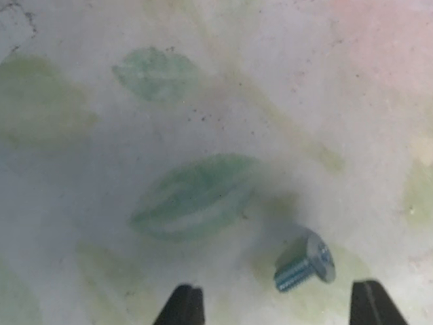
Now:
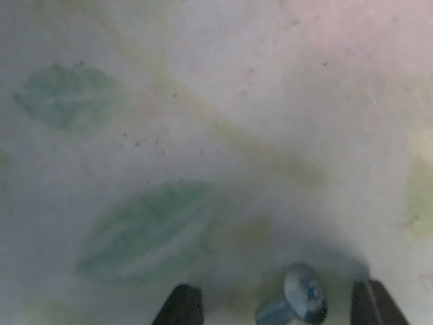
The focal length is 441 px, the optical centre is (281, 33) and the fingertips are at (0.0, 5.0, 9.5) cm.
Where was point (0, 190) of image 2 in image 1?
[81, 143]
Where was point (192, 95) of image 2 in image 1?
[253, 86]
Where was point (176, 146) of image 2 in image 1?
[234, 125]
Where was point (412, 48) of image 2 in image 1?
[422, 73]
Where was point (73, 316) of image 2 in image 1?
[117, 263]
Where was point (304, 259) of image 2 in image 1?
[319, 232]
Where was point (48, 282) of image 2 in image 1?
[102, 229]
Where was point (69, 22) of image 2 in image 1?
[169, 16]
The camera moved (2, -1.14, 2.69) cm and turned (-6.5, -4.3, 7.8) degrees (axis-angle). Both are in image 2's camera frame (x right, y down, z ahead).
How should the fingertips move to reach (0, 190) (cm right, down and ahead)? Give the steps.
Same point in image 1: (81, 143)
Lens distortion: small
Without the rotation = (81, 143) rotated by (6.5, 4.3, -7.8) degrees = (136, 111)
Shift in x = 136 - 0 = 136 px
Pixels from centre = 136 - 281 = -145 px
Depth = (focal length · move right - pixels from centre · move ahead) / shift = (441 · 2 - (-145) · 2.69) / 136 = (882 - (-390.05)) / 136 = 1272.05 / 136 = 9.4 cm
Right of the camera ≈ -5.9 cm
Down from the camera ≈ 3.1 cm
Offset = (right, down, depth) - fingertips = (-5.9, 3.1, 9.4) - (0.0, 5.0, 9.5) = (-5.9, -1.9, -0.1) cm
Between the fingers? no
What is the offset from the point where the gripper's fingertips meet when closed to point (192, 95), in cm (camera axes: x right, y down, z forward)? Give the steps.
Same point in image 1: (253, 86)
Lens distortion: small
Without the rotation = (253, 86) rotated by (6.5, 4.3, -7.8) degrees = (290, 37)
Shift in x = 290 - 192 = 98 px
Pixels from centre = 290 - 281 = 9 px
Depth = (focal length · move right - pixels from centre · move ahead) / shift = (441 · 2 - 9 · 2.69) / 98 = (882 - 24.21) / 98 = 857.79 / 98 = 8.8 cm
Right of the camera = (x - centre x) · depth / focal length = (192 - 281) · 8.8 / 441 = -1.8 cm
Down from the camera = (y - centre y) · depth / focal length = (95 - 33) · 8.8 / 441 = 1.2 cm
Offset = (right, down, depth) - fingertips = (-1.8, 1.2, 8.8) - (0.0, 5.0, 9.5) = (-1.8, -3.8, -0.7) cm
Between the fingers? no
